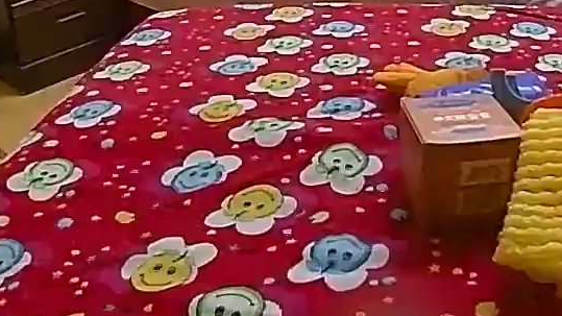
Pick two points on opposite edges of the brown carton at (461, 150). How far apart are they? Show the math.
Real size ~ 6.2 cm
Opposite edges: (461, 94), (461, 229)
Apparent size = 229 - 94 = 135 px
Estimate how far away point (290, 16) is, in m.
0.554
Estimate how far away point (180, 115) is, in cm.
38.4
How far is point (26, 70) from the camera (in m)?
1.743
